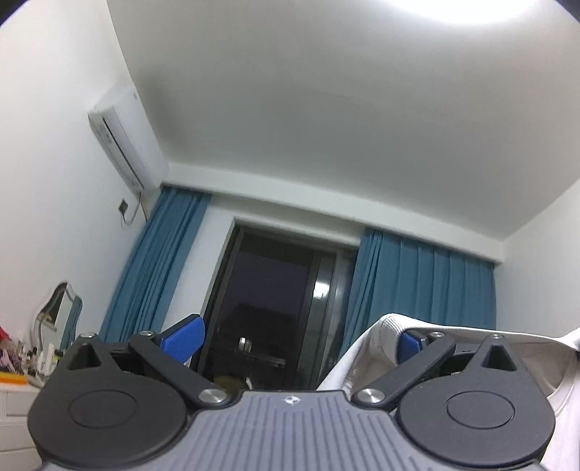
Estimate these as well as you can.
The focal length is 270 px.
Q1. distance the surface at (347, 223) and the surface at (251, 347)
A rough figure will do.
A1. Around 1.3 metres

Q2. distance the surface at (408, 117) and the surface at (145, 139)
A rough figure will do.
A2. Around 1.7 metres

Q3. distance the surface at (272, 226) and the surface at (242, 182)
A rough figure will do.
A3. Around 0.5 metres

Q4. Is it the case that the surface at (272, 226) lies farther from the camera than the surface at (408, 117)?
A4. Yes

